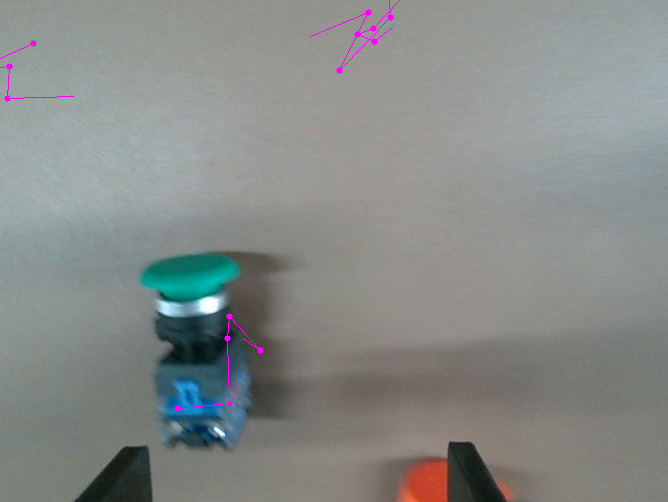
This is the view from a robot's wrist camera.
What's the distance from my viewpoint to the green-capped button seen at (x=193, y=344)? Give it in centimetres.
20.0
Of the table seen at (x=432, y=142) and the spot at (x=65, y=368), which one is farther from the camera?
spot at (x=65, y=368)
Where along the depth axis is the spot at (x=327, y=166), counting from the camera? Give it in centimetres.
21.5
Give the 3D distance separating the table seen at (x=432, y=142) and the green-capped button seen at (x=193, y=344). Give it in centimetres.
12.7
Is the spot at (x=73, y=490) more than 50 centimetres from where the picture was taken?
Nope
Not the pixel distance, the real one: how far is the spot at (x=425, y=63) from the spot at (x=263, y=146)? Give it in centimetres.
7.4
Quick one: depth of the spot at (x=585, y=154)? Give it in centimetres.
20.3
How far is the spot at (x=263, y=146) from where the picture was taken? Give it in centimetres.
21.6
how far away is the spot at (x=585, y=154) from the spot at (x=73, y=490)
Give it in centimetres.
29.0
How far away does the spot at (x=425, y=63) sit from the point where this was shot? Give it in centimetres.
20.4
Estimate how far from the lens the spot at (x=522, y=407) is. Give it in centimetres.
22.2
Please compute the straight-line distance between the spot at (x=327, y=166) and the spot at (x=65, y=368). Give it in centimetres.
16.1
